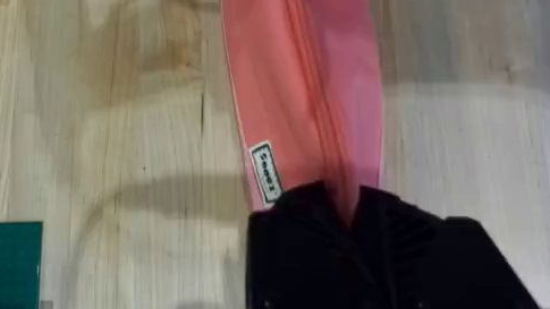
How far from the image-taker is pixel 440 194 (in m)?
0.28

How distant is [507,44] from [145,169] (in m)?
0.27

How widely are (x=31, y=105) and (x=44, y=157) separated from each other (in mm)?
41

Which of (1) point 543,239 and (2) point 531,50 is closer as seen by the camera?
(1) point 543,239

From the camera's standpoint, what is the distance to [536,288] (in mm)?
275

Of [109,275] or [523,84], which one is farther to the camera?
[523,84]

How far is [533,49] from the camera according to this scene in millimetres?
303

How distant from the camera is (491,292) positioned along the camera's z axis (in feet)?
0.36

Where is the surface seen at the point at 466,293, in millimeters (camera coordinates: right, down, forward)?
(49, 36, 111)

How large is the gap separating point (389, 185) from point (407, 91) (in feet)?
0.22

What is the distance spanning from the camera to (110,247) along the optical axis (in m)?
0.27

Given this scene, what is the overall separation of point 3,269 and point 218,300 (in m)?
0.15

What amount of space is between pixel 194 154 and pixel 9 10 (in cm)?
18.1

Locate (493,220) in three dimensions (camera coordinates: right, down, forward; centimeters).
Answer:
(14.1, 4.3, 28.2)

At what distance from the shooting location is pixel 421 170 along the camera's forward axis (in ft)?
0.94

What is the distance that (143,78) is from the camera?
0.29 meters

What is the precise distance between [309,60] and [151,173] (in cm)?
14.2

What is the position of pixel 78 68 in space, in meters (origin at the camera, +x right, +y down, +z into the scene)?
(-0.143, -0.063, 0.291)

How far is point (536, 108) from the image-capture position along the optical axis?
0.970 feet

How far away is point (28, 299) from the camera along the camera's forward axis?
0.853 ft
